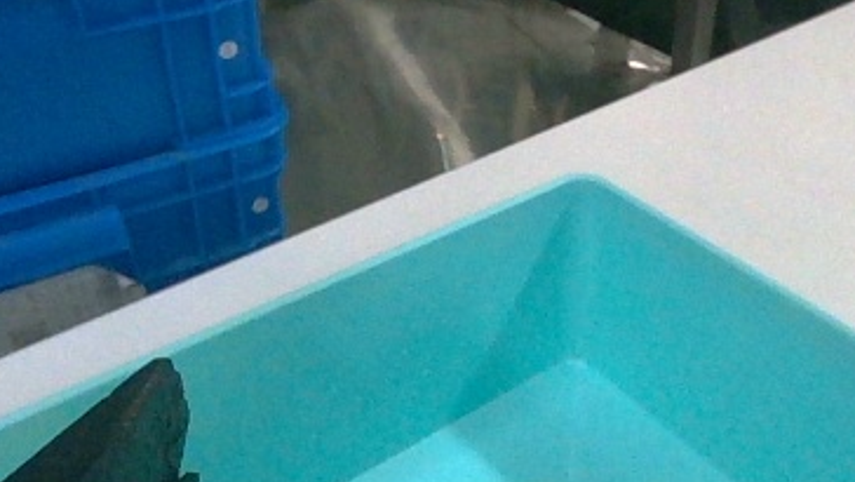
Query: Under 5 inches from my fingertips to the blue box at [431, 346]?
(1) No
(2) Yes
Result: 1
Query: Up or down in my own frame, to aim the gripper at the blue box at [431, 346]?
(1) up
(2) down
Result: 2
